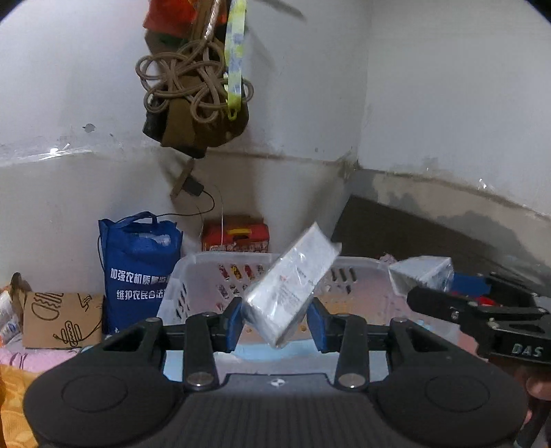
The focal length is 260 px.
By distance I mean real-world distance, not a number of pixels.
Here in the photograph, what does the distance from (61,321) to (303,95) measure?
1.255 m

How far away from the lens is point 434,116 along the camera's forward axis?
88.2 centimetres

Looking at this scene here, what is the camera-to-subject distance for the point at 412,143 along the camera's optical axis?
3.268 feet

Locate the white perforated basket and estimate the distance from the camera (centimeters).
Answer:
(207, 272), 30.8 centimeters

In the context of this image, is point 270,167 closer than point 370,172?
Yes

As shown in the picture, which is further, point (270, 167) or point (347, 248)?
point (347, 248)

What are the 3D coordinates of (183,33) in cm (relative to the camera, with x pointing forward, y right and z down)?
(49.0, -25.0, -57.5)

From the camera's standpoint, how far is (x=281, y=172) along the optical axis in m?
1.030

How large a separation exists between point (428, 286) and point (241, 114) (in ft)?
1.995

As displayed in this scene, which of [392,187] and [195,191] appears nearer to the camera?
[195,191]

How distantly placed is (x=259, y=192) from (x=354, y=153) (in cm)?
59.7

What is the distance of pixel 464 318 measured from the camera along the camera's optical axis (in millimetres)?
122

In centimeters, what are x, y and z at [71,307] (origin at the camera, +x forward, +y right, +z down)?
(63.7, -68.1, 21.2)

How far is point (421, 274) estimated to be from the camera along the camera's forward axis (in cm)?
16.7

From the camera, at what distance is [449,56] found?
0.730 metres

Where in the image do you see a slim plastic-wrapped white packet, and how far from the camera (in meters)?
(291,288), 0.143 meters

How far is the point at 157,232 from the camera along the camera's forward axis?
741mm

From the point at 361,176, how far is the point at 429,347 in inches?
50.87

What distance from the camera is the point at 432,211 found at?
3.160ft
